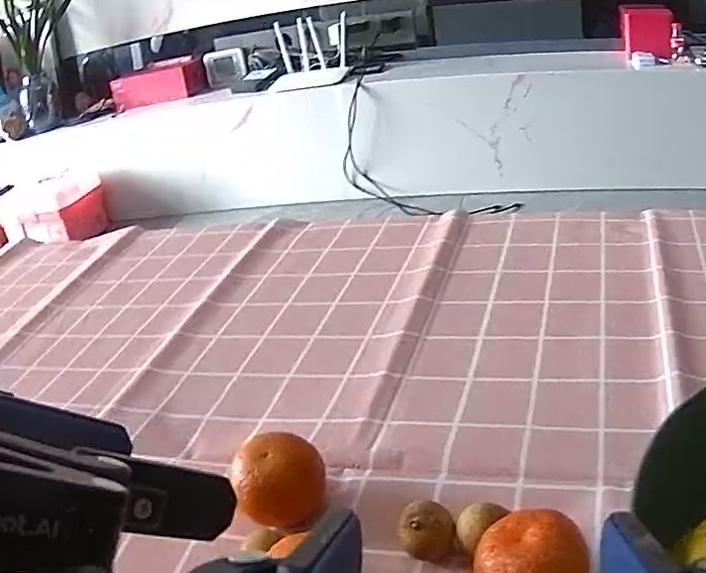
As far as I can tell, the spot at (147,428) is 43.8 centimeters from the camera.
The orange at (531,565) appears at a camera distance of 24.9 centimeters.
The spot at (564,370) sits 41.5 centimeters from the camera.
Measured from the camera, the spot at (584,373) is 40.8 centimeters away.
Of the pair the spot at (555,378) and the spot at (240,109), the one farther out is the spot at (240,109).
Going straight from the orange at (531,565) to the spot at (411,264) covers 34.9 centimeters.
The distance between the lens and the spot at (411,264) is 57.7 centimeters.
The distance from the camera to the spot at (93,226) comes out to 202.6 centimeters.
